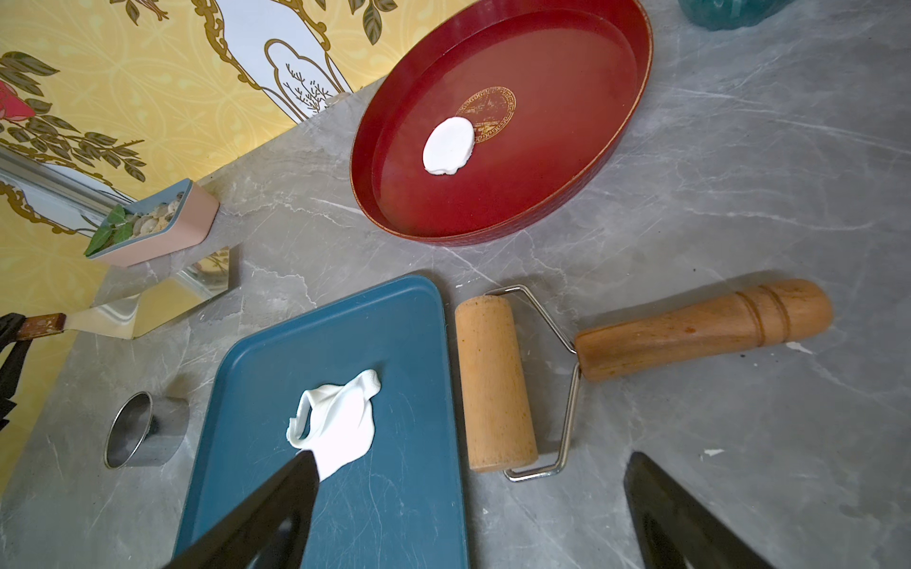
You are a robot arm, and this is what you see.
* **EE-frame delta to the blue tray seen at (395, 491):** left by 4.9 centimeters, down by 12.9 centimeters, forward by 7.5 centimeters
* **fingertip-to-round red tray seen at (542, 162) distance:** 24.5 centimeters
* **gripper-closest of the wooden roller and the ragged white dough scrap:** the wooden roller
